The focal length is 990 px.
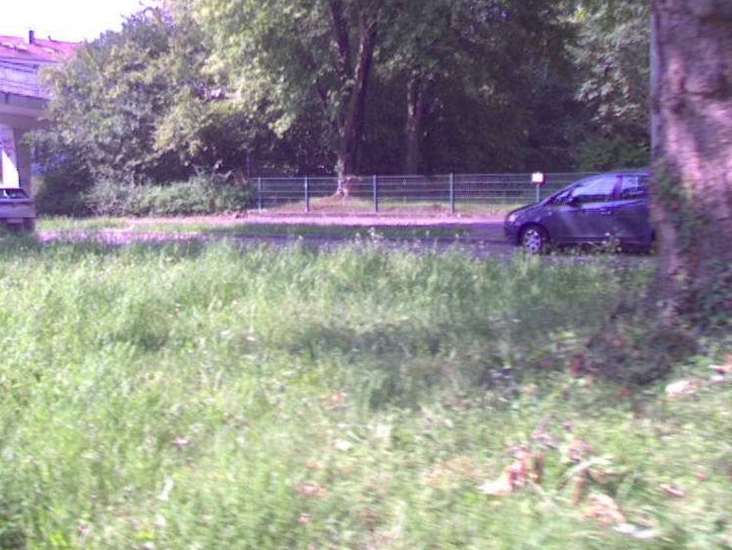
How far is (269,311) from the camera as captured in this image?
23.9 feet

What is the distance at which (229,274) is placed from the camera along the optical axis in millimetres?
8259

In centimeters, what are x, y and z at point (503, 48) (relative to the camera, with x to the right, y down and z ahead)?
(432, -702, 3195)

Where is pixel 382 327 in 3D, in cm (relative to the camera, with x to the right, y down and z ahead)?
(9, 33, 652)

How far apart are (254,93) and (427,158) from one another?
7.03m

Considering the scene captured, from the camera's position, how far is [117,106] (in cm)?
3617

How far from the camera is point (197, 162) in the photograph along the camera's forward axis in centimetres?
3429

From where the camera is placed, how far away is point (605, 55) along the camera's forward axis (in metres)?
50.3

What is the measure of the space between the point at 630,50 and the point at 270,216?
23426 mm

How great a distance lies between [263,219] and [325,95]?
476cm

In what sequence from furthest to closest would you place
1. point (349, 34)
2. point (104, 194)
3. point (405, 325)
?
point (104, 194) > point (349, 34) > point (405, 325)

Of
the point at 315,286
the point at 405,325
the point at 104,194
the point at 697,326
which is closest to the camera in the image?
the point at 697,326

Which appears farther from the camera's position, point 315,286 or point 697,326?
point 315,286

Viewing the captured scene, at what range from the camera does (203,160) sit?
35216 millimetres

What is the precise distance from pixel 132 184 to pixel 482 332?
31.2 m

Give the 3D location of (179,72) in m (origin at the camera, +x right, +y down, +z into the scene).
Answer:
(-6.62, -6.93, 34.04)

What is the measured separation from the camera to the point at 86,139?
35704 mm

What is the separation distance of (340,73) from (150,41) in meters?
8.68

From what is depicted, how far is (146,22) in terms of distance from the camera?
37.4m

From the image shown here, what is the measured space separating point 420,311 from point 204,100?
104ft

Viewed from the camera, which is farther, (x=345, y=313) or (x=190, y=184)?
(x=190, y=184)

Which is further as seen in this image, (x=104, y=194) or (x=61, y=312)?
(x=104, y=194)

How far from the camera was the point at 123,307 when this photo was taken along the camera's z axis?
24.0 ft
